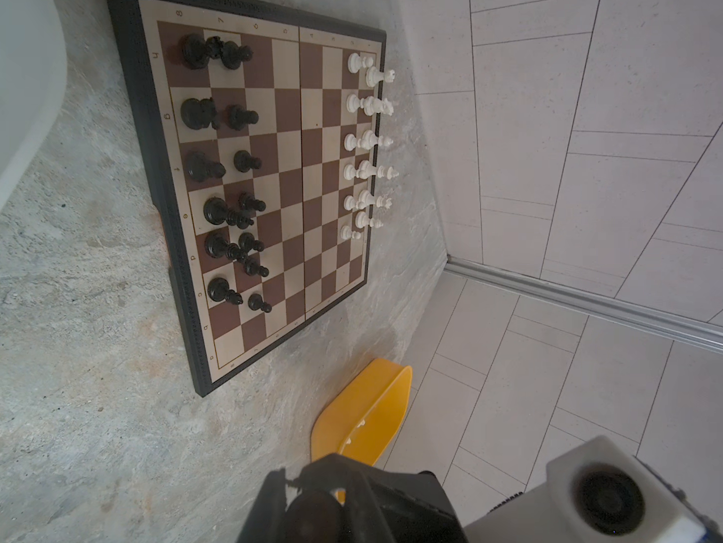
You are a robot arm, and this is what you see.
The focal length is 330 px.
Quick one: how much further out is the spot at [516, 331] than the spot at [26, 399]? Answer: Approximately 0.65 meters
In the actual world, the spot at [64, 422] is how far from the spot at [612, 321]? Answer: Approximately 0.95 meters
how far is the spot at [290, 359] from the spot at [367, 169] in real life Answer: Approximately 0.24 meters
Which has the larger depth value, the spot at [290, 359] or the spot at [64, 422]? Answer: The spot at [290, 359]
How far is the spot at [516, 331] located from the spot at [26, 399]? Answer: Approximately 0.87 meters
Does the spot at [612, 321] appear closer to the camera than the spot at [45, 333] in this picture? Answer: No
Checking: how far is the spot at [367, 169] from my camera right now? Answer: Approximately 0.41 meters
